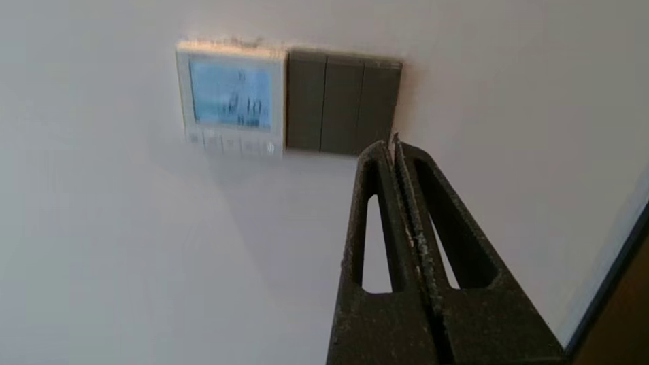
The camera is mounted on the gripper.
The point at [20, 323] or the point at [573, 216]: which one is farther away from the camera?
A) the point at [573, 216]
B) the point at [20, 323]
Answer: B)
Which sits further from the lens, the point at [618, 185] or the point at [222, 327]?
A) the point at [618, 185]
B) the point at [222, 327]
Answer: B)
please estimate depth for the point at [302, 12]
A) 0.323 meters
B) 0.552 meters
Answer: A)
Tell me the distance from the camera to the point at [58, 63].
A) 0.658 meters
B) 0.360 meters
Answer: B)
